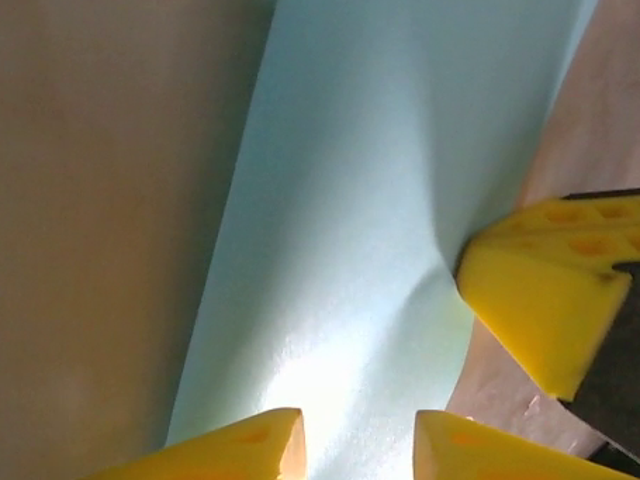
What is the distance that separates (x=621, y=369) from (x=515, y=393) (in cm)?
10.5

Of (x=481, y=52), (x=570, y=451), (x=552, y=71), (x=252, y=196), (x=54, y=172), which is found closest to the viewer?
(x=54, y=172)

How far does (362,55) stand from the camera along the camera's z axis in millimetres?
91

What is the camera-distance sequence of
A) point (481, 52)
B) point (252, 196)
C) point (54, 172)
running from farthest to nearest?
point (481, 52) → point (252, 196) → point (54, 172)

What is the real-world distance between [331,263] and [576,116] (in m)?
0.091

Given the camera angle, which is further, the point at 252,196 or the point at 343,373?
the point at 343,373

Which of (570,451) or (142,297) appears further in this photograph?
(570,451)

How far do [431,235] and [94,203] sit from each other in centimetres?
7.7

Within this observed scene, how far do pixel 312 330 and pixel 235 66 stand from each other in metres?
0.056

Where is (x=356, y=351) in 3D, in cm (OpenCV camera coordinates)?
(0.8, 2.5, 12.6)

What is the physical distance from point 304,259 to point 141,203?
3.5 centimetres

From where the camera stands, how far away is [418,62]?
0.100 metres

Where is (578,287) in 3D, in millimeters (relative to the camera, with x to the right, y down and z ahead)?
(55, 10, 114)

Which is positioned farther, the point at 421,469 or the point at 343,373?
the point at 343,373

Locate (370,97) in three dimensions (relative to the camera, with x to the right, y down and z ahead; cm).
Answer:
(0.9, -2.5, 9.6)

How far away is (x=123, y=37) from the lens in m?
0.066

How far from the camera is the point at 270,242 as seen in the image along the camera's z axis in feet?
0.312

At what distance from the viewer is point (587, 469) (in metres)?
0.069

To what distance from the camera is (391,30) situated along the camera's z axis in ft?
0.304

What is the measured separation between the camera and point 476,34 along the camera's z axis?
0.108 meters

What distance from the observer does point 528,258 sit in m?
0.124

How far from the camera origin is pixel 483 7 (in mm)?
106

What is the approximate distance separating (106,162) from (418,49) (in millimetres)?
58
